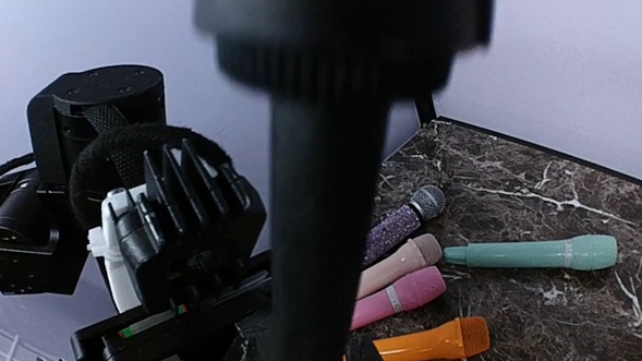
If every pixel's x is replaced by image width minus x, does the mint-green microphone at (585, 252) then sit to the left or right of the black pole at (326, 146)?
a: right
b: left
b
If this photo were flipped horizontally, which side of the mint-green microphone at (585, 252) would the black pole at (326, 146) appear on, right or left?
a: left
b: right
b
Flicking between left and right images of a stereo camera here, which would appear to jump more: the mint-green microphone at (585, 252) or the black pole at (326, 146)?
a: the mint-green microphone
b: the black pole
b
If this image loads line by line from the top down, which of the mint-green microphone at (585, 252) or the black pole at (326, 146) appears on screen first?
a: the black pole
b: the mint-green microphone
a
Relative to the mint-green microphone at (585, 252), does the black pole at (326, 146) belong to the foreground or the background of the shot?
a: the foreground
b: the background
a
